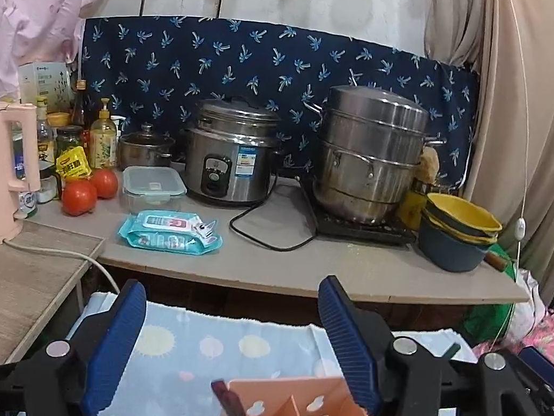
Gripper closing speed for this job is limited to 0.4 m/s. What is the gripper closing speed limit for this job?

The gripper closing speed limit is 0.4 m/s.

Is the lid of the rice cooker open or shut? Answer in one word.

Shut

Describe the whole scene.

A cluttered kitchen counter stands against a dark blue cloth with a light plant-like print, holding cookware, bottles, food and stacked basins. Two gripper fingers with blue pads reach in from the bottom, above a light blue spotted cloth and a pinkish-orange container. Beige curtains hang on the right.

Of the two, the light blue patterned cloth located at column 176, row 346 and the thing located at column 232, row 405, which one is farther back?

The light blue patterned cloth is deeper.

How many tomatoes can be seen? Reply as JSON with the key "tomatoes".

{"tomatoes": 2}

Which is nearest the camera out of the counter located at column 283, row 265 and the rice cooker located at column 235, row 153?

The counter is closer.

